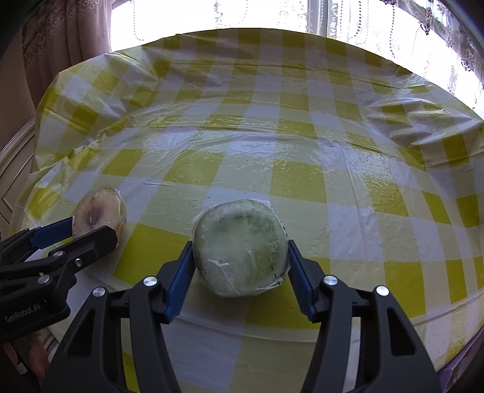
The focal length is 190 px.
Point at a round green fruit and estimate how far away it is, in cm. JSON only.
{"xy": [240, 251], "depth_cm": 10.1}
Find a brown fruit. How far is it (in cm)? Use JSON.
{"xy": [97, 212], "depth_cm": 12.2}
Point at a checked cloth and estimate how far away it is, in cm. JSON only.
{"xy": [302, 136], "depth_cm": 24.0}
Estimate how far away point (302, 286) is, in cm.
7.9
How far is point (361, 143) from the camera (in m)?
0.24
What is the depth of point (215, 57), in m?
0.37
